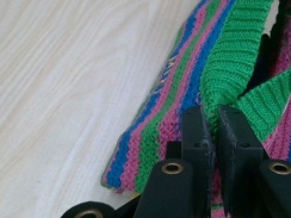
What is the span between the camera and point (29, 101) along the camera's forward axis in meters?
0.225

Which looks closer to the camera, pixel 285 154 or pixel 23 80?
pixel 285 154

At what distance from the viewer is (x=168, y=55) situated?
0.233 m

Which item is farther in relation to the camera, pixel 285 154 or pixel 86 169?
pixel 86 169

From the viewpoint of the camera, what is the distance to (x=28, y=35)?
0.257 m

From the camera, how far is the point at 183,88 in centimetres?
11.8

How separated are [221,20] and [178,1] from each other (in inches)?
6.31

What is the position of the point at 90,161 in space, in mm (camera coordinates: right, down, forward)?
(-39, 38, 198)

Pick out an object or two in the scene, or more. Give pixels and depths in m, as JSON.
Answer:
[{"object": "garment", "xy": [245, 45], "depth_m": 0.101}]

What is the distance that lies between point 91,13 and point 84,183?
163 millimetres

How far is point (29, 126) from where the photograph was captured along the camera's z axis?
0.215 metres

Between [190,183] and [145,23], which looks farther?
[145,23]

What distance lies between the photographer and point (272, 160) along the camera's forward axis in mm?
69

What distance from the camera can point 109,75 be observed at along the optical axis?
0.754 feet

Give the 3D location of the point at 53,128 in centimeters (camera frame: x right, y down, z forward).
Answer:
(-7.0, 1.5, 21.3)

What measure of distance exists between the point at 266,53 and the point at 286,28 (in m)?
0.020

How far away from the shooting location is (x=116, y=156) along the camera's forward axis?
0.551ft

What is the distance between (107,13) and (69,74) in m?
0.075
